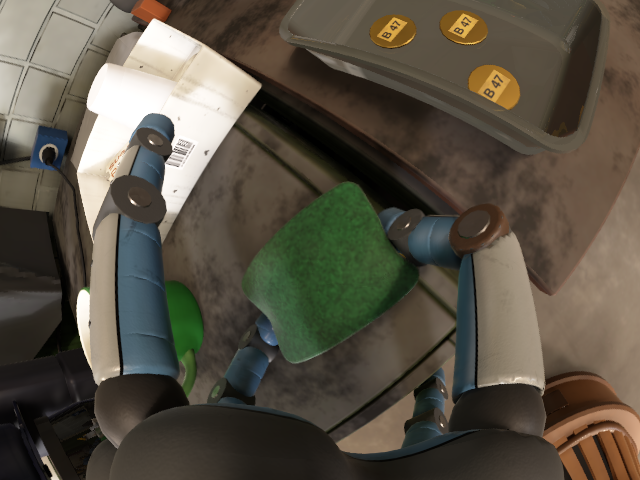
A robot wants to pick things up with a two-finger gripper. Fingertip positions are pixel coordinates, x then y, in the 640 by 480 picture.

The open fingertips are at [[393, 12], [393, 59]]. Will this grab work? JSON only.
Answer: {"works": true}

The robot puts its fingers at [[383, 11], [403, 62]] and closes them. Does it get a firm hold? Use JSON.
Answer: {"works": true}

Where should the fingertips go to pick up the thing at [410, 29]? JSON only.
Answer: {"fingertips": [[374, 18], [416, 53]]}

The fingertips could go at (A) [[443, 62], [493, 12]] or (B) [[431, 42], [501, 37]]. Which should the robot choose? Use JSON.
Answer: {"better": "B", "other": "blocked"}

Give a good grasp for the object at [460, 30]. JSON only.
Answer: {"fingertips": [[413, 13], [517, 56]]}

